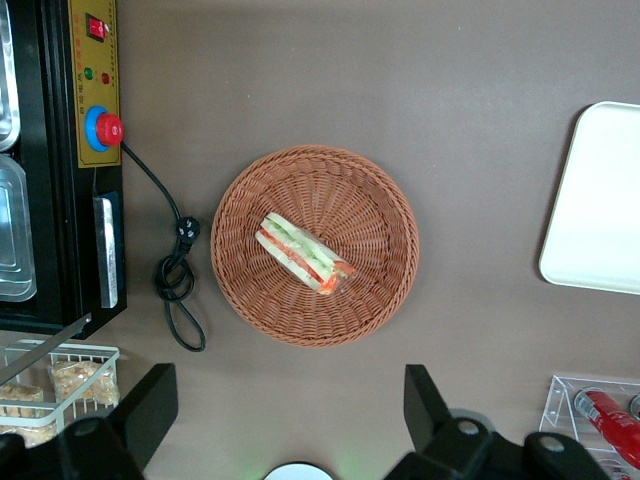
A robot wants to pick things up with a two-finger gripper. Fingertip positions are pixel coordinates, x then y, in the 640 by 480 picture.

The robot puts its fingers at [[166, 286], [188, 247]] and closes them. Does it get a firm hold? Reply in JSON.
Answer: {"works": false, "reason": "too_narrow"}

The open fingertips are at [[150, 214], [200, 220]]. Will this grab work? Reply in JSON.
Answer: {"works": false, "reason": "off_balance"}

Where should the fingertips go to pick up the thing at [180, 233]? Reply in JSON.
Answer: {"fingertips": [[153, 263], [201, 270]]}

